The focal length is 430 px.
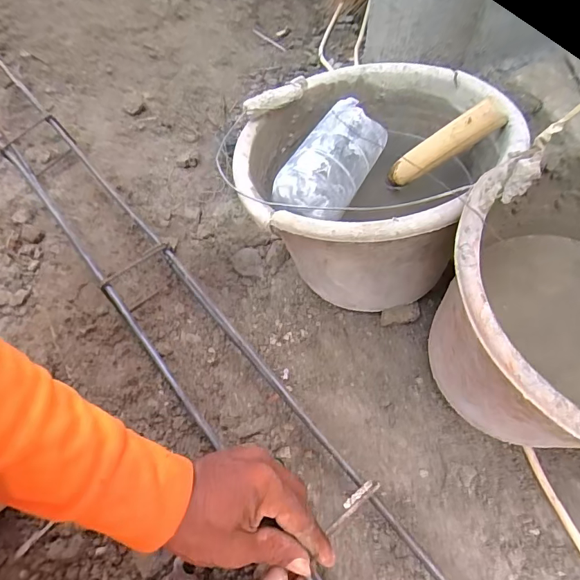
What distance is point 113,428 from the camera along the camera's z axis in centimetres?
29.2

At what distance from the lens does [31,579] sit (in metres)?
0.395

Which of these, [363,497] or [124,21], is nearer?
[363,497]

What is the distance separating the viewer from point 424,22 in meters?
0.653

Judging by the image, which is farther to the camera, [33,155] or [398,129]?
[33,155]

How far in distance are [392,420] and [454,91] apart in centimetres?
38.6

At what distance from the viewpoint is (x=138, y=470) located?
281 mm

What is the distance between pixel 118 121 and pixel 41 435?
0.745m

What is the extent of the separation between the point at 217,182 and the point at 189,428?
410mm

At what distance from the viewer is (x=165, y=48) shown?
0.982m

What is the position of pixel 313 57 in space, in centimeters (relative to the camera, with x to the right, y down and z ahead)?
(4.9, -47.4, 87.5)

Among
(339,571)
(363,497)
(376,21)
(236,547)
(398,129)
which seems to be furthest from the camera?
(376,21)

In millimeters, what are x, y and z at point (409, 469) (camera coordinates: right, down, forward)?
(126, 190, 453)

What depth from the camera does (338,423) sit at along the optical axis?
19.13 inches

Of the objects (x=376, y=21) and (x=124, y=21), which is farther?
(x=124, y=21)

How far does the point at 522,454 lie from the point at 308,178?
36.6 cm

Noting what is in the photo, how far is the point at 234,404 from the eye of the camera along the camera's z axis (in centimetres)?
49.6

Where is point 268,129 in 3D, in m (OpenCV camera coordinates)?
(-0.025, -0.186, 0.499)

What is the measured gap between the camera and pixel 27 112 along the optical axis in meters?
0.859

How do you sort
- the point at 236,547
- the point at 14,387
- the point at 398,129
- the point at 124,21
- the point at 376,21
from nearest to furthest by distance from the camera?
the point at 14,387, the point at 236,547, the point at 398,129, the point at 376,21, the point at 124,21

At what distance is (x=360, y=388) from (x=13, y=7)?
4.552 feet

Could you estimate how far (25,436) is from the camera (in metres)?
0.243

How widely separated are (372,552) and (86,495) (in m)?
0.282
